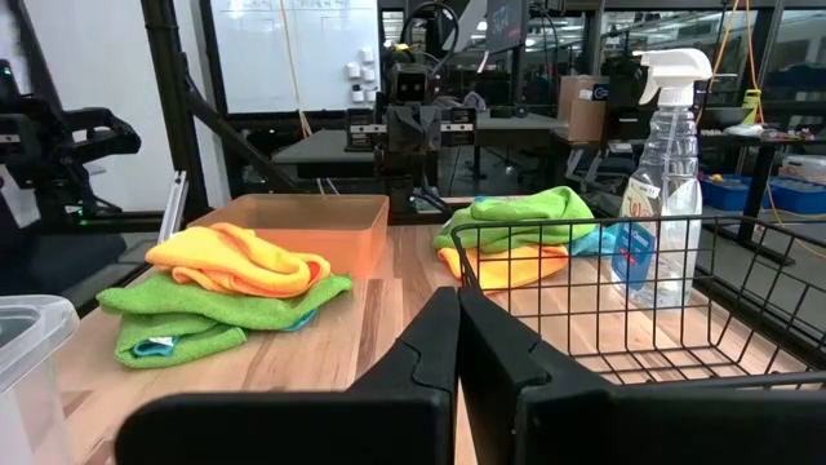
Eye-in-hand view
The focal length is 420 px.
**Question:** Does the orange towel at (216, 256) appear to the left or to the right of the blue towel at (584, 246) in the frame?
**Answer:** left

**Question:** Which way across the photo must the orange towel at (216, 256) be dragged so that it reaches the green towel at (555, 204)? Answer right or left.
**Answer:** right

